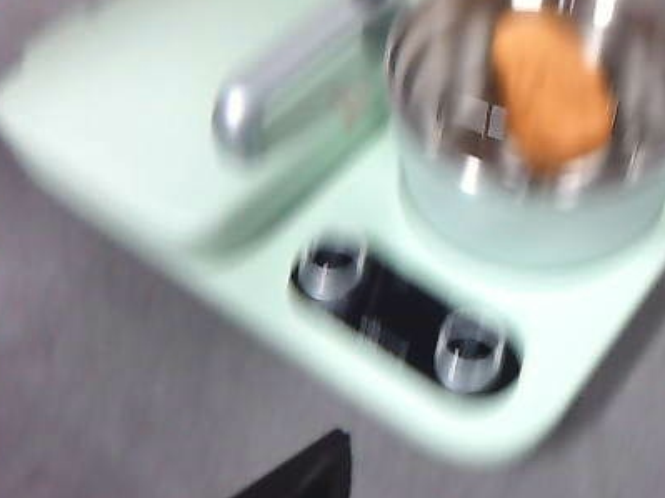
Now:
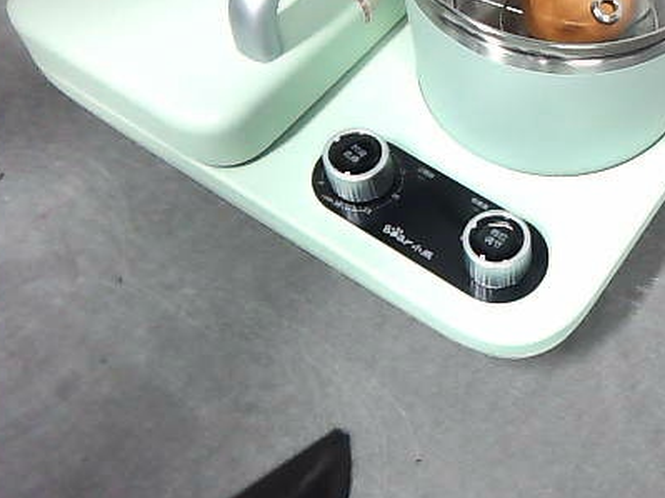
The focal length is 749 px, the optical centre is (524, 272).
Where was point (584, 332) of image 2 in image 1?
[557, 433]
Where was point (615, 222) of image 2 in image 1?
[589, 323]
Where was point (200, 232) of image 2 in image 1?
[178, 319]
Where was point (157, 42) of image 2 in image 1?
[141, 139]
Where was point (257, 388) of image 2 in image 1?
[227, 484]
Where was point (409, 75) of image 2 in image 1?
[390, 170]
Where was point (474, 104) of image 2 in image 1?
[451, 207]
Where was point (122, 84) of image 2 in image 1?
[105, 181]
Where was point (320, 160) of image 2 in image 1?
[297, 254]
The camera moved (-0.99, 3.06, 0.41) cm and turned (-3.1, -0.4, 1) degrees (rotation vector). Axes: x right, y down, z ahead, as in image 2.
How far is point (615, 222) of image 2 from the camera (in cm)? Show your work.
Match in image 1: (589, 323)
Lens distortion: small
With the camera's turn undone = (589, 323) rotated by (3.1, 0.4, -1) degrees = (595, 281)
Parallax in y = 281 − 222 = 59 px
Pixels from centre = 281 − 272 = 9 px
Depth = (focal length × move down − pixels from centre × move ahead) / parallax = (749 × 3.06 − 9 × 0.41) / 59 = (2291.94 − 3.69) / 59 = 2288.25 / 59 = 38.8 cm
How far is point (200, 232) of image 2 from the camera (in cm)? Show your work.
Match in image 1: (178, 319)
Lens distortion: small
With the camera's turn undone = (178, 319) rotated by (3.1, 0.4, -1) degrees = (186, 284)
Parallax in y = 284 − 232 = 52 px
Pixels from centre = 284 − 272 = 12 px
Depth = (focal length × move down − pixels from centre × move ahead) / parallax = (749 × 3.06 − 12 × 0.41) / 52 = (2291.94 − 4.92) / 52 = 2287.02 / 52 = 44.0 cm
